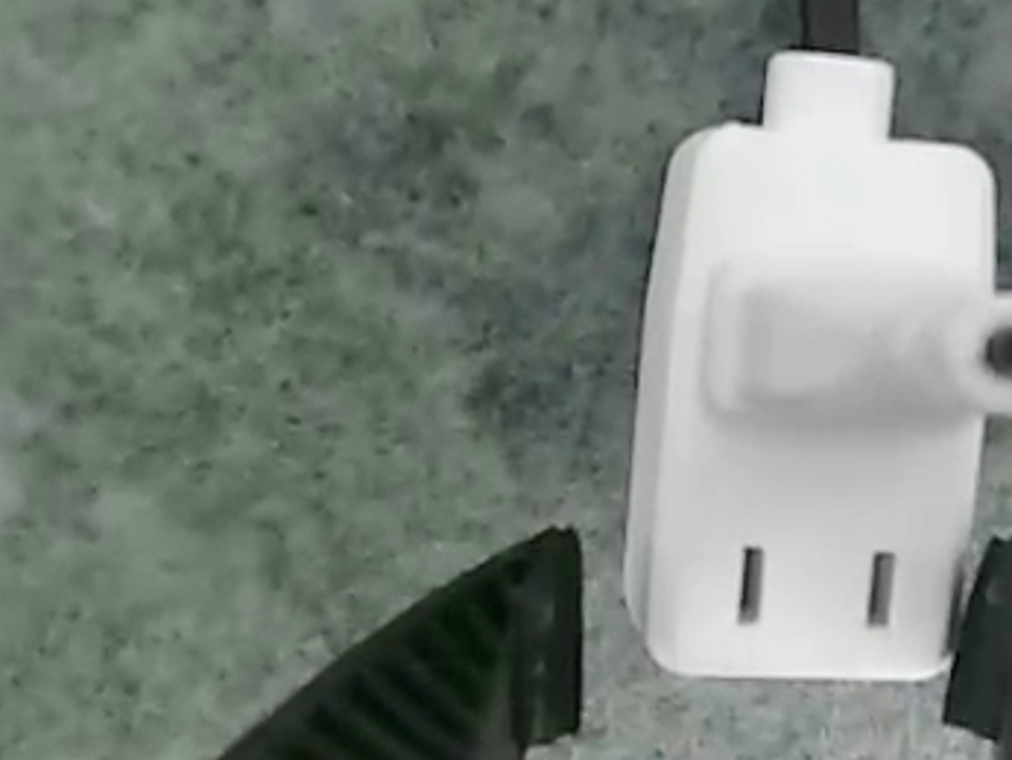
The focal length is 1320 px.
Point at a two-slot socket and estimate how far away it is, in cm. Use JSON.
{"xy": [750, 556], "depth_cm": 12.5}
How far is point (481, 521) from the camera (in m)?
0.136
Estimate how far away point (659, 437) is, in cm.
12.1
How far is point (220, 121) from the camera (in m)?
0.124
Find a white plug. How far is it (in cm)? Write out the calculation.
Location: (823, 308)
Edge pixels: (838, 675), (891, 69)
Apparent size = sqrt((891 - 838)^2 + (675 - 69)^2) = 608 px
Physical size ≈ 5.7 cm
Distance = focal length * physical size / apparent size = 1320 * 5.7 / 608 = 12.4 cm
